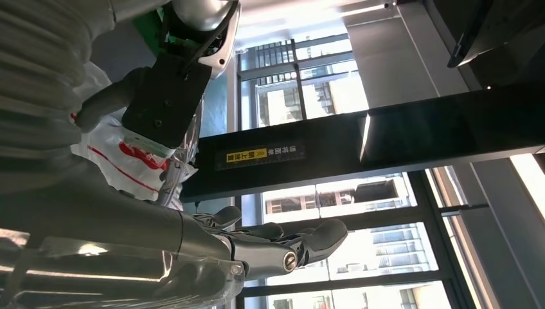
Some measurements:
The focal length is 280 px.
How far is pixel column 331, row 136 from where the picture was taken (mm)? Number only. 610
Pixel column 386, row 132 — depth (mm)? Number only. 583
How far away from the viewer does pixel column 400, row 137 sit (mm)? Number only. 572
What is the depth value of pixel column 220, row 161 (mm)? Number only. 645
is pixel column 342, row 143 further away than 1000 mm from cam No
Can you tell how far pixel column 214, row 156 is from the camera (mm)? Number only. 653
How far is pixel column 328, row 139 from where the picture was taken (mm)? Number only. 609
